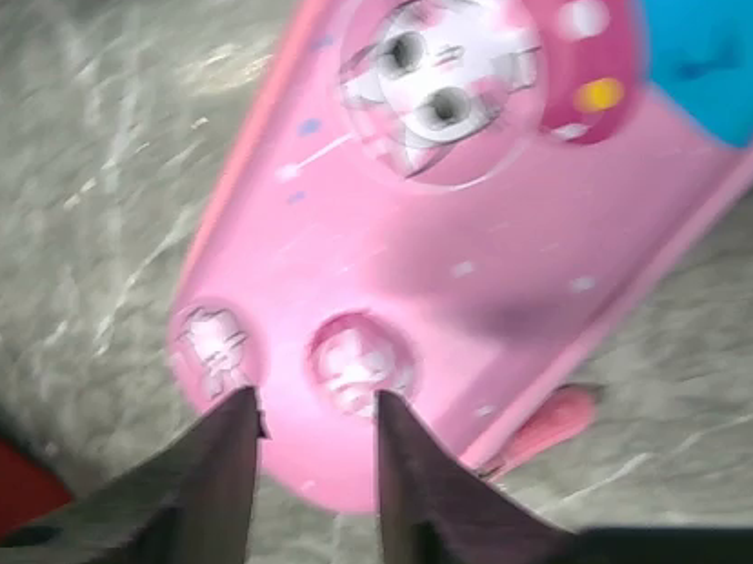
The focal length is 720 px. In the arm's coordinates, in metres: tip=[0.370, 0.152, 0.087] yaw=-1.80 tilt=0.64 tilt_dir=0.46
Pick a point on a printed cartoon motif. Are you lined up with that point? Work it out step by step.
Printed cartoon motif: at (444, 62)
Going straight down, the gripper lands at: (380, 344)
Offset right in the image ≈ 0.014 m
Offset up in the image ≈ 0.067 m
Image right, in the arm's axes = (cos(yaw), sin(yaw)) = (cos(-1.80), sin(-1.80)) = (-0.227, -0.974)
Image up, in the arm's axes = (-sin(yaw), cos(yaw)) = (0.974, -0.227)
Move = offset right · image right + offset up · image up = 0.014 · (-0.227, -0.974) + 0.067 · (0.974, -0.227) = (0.062, -0.029) m
Target = tip + move = (0.370, 0.152) + (0.062, -0.029) = (0.432, 0.123) m
Length of the move = √(0.062² + (-0.029)²) = 0.068 m
Lined up (within 0.02 m)? 0.068 ≥ 0.02, so no
